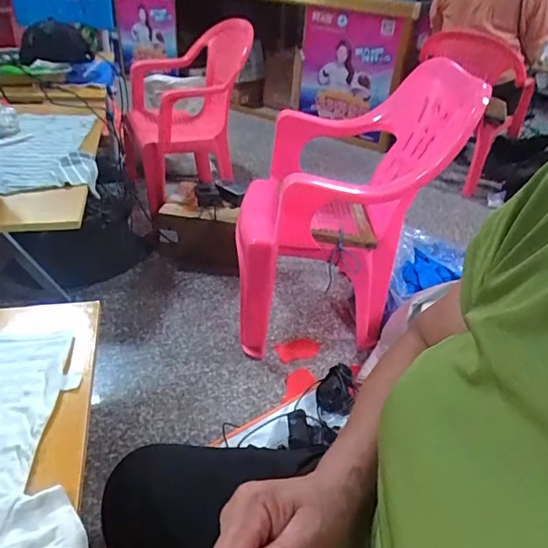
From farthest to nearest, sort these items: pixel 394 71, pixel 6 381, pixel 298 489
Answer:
pixel 394 71 > pixel 6 381 > pixel 298 489

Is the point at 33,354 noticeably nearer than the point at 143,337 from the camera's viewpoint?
Yes

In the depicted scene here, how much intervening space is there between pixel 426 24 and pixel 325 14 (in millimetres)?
537

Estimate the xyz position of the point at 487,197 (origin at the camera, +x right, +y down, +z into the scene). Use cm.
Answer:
(98.5, -35.6, 219.9)

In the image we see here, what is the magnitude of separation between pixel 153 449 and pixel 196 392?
1.937ft

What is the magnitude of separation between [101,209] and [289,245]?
1.725 ft

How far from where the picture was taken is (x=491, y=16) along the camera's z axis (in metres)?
1.934

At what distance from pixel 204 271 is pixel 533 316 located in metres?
1.343

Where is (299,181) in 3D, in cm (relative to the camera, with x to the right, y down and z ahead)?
(5.2, -18.6, 96.4)

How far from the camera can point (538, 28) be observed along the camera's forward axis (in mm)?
2024

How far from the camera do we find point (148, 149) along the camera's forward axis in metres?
1.512

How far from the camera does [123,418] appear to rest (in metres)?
1.056

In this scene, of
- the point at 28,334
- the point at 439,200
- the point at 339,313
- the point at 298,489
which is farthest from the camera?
the point at 439,200

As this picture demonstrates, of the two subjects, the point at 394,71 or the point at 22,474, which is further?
the point at 394,71

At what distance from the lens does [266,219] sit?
1.249 m

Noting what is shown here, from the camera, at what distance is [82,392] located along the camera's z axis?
49.3 centimetres

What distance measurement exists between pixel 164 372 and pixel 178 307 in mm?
245

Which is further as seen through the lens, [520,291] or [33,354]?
[33,354]

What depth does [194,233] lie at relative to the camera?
150.3 cm

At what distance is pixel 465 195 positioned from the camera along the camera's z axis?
2.174 meters

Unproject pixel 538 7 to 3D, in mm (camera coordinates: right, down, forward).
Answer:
(1093, -1104, 1967)

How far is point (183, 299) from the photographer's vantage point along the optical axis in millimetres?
1398

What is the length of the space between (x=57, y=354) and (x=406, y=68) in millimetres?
2496
